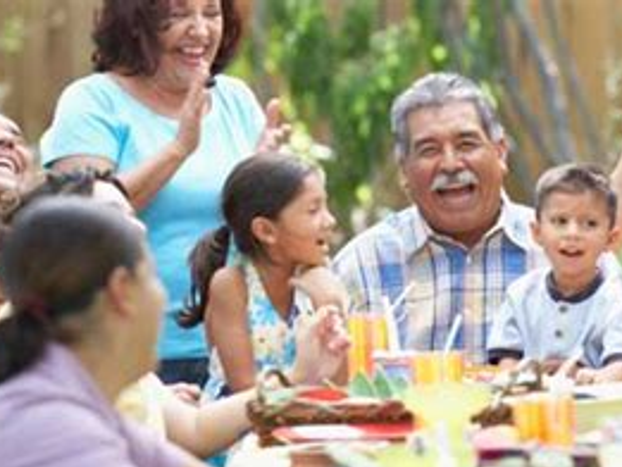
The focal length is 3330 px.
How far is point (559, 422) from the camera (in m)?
5.28
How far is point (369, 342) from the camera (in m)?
6.30
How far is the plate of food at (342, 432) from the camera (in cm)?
560.8
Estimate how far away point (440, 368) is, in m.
5.97
